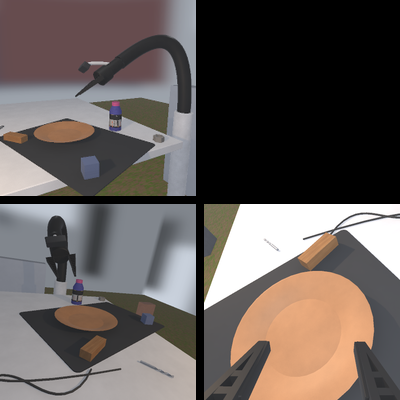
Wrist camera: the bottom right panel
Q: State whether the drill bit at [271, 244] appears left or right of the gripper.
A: To bring the tool in line with the drill bit at [271, 244], nudge it left.
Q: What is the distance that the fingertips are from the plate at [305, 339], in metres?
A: Measured at the fingertips, my distance to the plate at [305, 339] is 0.153 metres.
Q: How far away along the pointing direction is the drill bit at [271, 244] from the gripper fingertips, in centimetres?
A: The forward offset of the drill bit at [271, 244] from the gripper's fingertips along the gripper's axis is 34.1 centimetres.
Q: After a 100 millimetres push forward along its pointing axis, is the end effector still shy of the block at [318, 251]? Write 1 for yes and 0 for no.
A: 1
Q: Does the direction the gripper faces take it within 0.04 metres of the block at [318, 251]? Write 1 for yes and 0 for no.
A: 1
